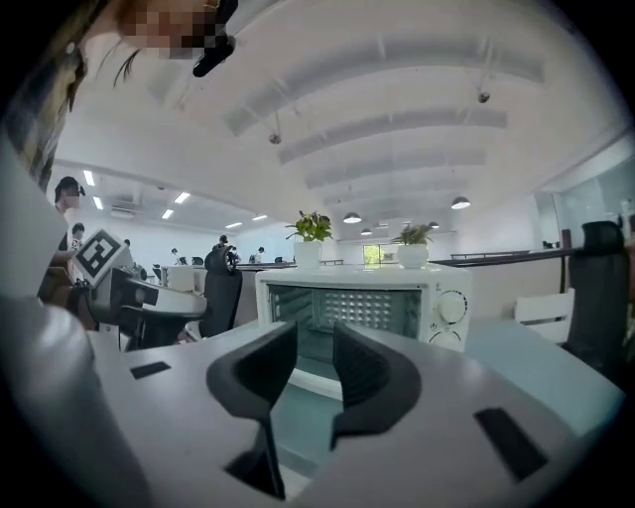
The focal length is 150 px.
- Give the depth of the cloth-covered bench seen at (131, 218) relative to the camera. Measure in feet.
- Not found.
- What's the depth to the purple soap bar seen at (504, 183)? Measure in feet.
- No purple soap bar visible.
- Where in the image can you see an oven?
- (361, 303)
